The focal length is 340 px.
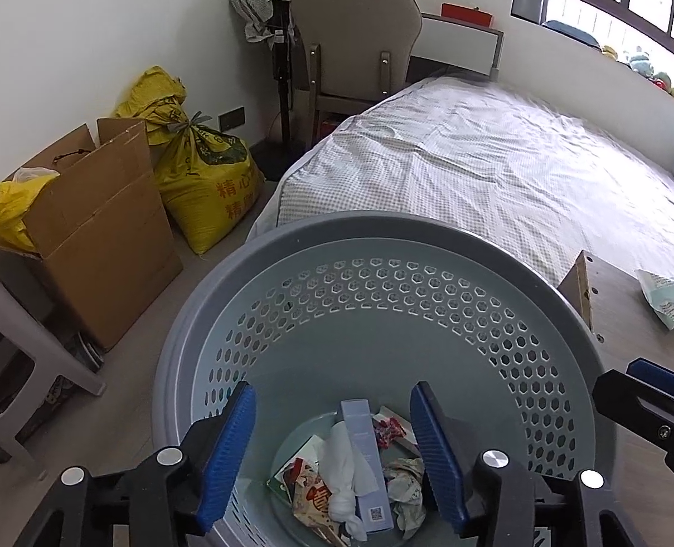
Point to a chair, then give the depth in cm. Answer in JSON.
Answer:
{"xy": [353, 39], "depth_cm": 99.1}

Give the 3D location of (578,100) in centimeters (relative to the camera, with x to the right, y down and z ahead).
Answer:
(116.5, -88.8, 120.8)

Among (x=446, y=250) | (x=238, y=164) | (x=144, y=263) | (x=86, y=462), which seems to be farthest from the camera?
(x=238, y=164)

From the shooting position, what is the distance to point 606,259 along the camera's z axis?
1.416 ft

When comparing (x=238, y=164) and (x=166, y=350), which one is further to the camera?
(x=238, y=164)

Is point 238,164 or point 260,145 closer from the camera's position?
point 238,164

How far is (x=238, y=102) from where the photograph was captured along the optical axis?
1.39 metres

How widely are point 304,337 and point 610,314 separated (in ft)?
0.89

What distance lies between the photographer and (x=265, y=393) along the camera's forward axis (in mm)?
268

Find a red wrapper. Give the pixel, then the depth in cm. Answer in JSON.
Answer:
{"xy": [389, 427], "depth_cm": 36.1}

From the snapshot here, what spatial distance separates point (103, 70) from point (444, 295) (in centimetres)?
115.1

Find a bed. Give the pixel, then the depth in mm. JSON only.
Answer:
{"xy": [498, 172], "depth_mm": 579}

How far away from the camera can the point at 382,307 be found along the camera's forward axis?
290mm

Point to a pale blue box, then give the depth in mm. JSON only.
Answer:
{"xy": [372, 455], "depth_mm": 316}

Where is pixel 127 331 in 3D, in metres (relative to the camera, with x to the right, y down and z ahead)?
(-0.650, 0.163, 0.910)

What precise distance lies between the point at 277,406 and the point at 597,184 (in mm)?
864

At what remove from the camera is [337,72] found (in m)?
1.12

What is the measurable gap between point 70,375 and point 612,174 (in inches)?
62.52

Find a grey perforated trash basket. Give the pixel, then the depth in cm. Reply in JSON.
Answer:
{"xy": [376, 289], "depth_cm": 28.0}

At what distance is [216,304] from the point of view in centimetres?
17.6

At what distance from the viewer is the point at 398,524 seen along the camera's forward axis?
285 millimetres

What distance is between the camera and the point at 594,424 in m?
0.15
